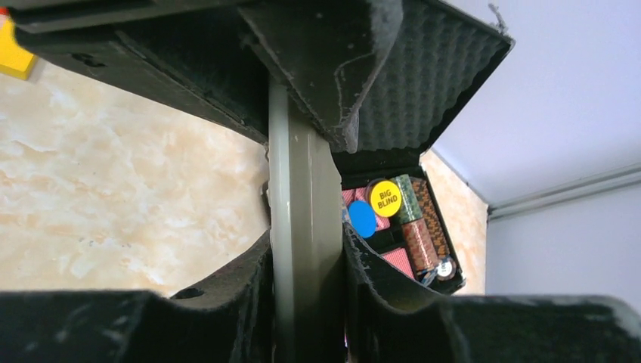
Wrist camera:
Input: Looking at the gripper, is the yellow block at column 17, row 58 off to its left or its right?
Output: left
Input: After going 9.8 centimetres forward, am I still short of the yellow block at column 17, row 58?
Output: yes
